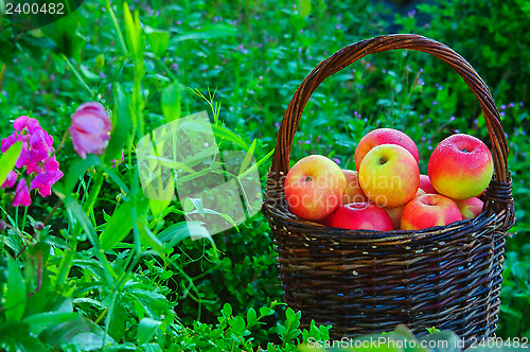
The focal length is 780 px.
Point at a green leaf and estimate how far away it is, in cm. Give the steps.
Location: (119, 126)
Edge pixels: (108, 163), (121, 87)
Apparent span = √((121 − 108)² + (163 − 87)²) = 77 px
True span ≈ 6.5 cm
Distance = focal length × true span / apparent span = 780 × 6.5 / 77 = 65.8 cm
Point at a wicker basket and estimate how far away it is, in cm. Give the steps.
Location: (393, 257)
Edge pixels: (359, 42), (417, 333)
Apparent span = √((417 − 359)² + (333 − 42)²) = 297 px
True span ≈ 33.7 cm
Distance = focal length × true span / apparent span = 780 × 33.7 / 297 = 88.5 cm
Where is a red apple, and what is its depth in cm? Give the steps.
Location: (361, 217)
Edge pixels: (332, 215), (391, 221)
Apparent span = √((391 − 332)² + (221 − 215)²) = 59 px
True span ≈ 7.1 cm
Distance = focal length × true span / apparent span = 780 × 7.1 / 59 = 93.9 cm
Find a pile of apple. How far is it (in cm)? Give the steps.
Location: (391, 183)
Edge pixels: (285, 194), (491, 175)
Apparent span = √((491 − 285)² + (194 − 175)²) = 207 px
True span ≈ 24.9 cm
Distance = focal length × true span / apparent span = 780 × 24.9 / 207 = 93.8 cm
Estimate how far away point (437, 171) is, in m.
0.956
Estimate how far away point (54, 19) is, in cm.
66.6
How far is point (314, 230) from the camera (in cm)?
86.9
